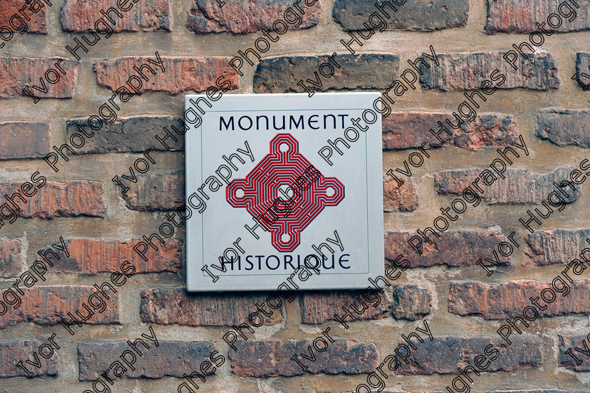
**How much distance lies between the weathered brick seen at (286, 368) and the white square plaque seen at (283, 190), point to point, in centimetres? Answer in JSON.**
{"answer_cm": 26.8}

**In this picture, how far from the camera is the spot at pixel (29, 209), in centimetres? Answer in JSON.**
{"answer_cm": 95.8}

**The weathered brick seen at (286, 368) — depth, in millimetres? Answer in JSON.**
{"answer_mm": 958}

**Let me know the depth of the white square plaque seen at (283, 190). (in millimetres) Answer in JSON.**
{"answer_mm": 952}

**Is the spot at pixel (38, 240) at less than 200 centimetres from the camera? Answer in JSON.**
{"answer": true}

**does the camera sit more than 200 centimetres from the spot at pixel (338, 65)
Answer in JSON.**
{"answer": false}

